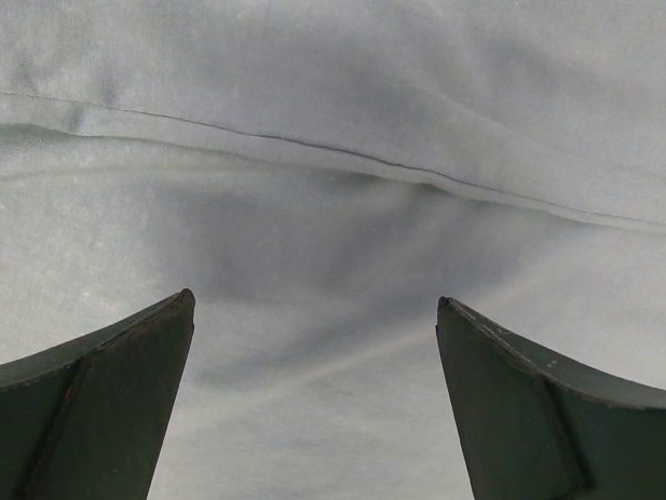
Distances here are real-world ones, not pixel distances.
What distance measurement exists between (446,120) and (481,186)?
0.033 meters

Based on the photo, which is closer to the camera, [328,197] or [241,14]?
[241,14]

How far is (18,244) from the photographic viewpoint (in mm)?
162

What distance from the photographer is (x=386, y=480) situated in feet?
0.790

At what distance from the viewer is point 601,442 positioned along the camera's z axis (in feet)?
0.192

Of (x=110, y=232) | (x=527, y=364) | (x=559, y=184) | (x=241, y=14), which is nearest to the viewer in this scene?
(x=527, y=364)

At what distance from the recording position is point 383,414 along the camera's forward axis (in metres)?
0.221

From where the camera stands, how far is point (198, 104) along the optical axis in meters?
0.153

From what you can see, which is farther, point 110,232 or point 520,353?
point 110,232

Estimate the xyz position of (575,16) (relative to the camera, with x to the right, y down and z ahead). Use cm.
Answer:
(9.3, -8.9, 16.1)

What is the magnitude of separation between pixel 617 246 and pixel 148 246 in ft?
0.706

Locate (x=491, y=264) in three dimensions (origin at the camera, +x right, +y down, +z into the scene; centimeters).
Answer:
(7.4, 0.7, 19.6)

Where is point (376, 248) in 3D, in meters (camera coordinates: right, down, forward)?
(0.019, 0.000, 0.185)

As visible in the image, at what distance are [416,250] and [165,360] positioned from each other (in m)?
0.112

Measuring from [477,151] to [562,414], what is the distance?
128 mm

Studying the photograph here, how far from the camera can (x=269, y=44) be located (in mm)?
150

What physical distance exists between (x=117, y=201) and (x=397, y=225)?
113 millimetres

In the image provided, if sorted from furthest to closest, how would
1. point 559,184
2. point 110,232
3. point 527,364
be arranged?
point 559,184 → point 110,232 → point 527,364

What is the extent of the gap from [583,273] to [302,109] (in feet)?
0.513

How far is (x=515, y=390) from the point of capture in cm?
8.6

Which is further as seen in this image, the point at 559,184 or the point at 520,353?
the point at 559,184

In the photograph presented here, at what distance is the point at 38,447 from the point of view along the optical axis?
0.234 ft

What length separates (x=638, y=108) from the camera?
0.179 metres
